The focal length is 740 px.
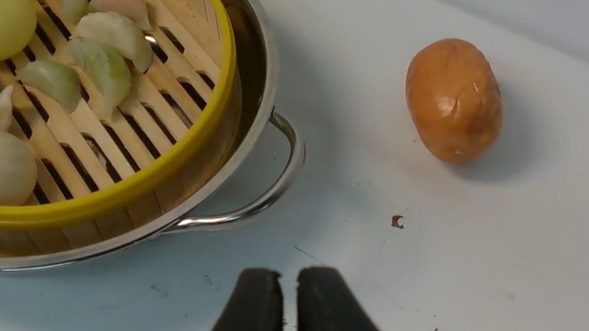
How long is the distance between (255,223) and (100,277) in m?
0.102

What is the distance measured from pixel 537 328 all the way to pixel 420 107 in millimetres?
153

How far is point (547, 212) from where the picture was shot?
1.624ft

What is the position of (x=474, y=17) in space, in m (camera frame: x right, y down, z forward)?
(0.146, -0.121, 0.601)

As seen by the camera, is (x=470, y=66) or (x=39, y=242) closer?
(x=39, y=242)

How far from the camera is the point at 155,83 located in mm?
485

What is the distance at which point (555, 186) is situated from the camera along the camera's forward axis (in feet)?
1.666

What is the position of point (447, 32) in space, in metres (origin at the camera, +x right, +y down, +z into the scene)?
(0.122, -0.106, 0.589)

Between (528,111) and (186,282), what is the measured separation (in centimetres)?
27.8

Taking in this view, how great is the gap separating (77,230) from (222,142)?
0.097 metres

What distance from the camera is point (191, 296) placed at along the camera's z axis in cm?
44.7

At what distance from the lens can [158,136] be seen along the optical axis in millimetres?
460

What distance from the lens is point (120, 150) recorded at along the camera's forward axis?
453mm

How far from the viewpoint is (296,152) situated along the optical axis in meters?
0.415

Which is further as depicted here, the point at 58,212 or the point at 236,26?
the point at 236,26

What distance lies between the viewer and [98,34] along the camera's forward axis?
0.478 meters

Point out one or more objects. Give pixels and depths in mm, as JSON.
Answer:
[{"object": "basket", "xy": [57, 217], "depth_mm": 393}, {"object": "pot", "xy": [264, 69], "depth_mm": 457}]
